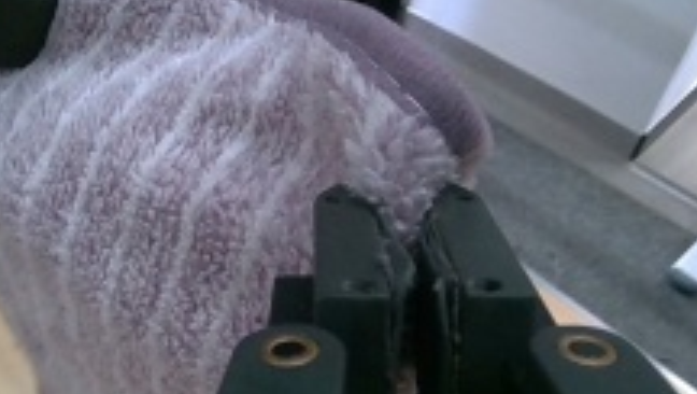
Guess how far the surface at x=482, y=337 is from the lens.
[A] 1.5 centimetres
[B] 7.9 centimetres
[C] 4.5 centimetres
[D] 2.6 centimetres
B
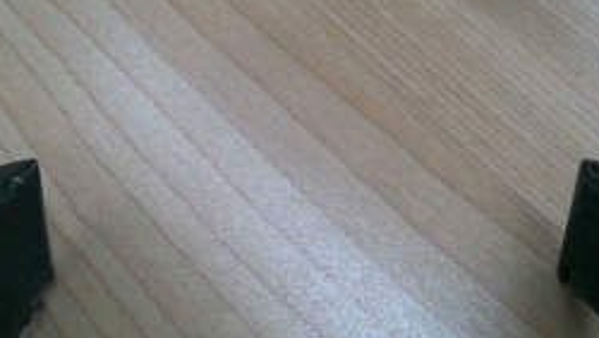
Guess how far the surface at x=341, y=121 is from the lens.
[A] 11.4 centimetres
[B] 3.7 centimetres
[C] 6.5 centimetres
A
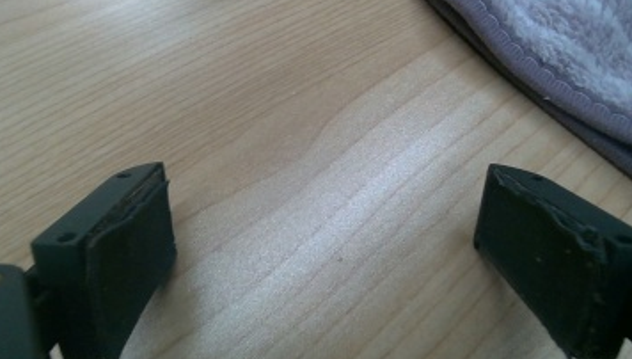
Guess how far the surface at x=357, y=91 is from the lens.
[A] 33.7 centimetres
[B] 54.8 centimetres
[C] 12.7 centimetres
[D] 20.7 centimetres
C
